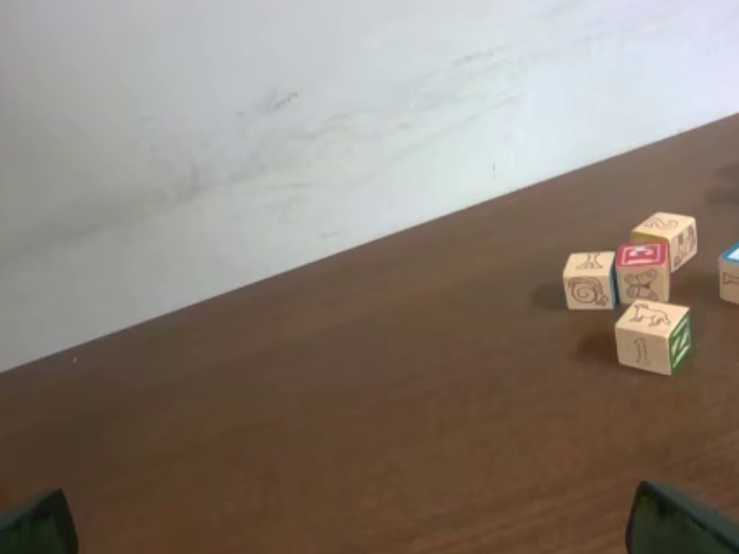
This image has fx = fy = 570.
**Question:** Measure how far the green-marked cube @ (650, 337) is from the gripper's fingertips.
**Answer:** ~274mm.

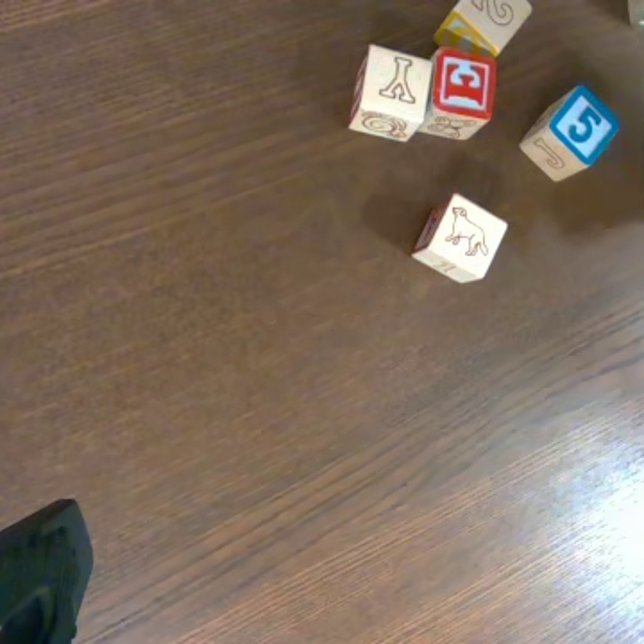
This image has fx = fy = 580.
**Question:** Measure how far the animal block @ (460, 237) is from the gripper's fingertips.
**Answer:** ~192mm.

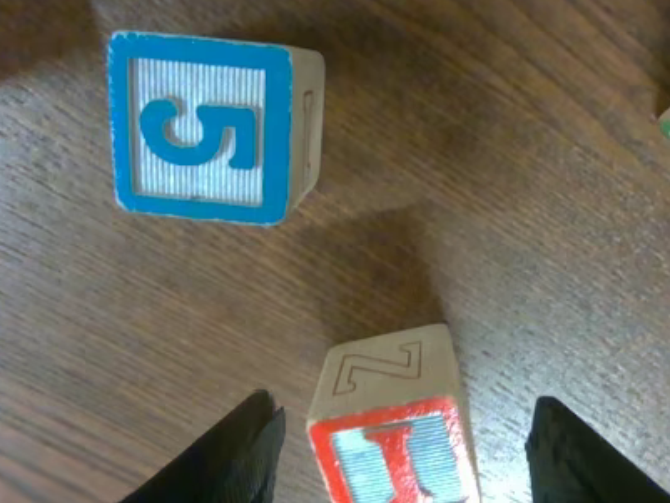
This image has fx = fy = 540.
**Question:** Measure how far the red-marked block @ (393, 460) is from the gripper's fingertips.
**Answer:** ~16mm.

